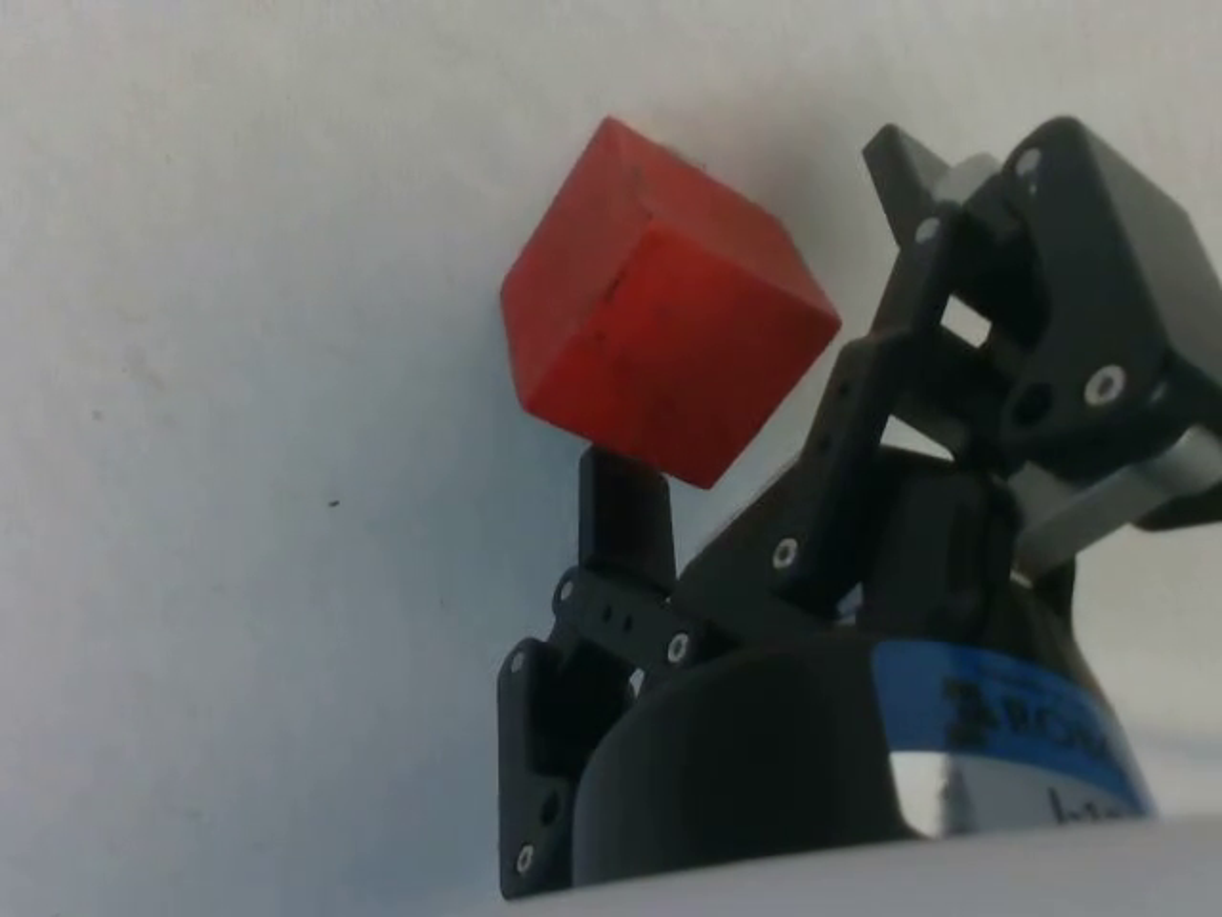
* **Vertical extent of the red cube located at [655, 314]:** 5.1 cm.
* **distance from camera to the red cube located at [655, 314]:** 22.3 cm.
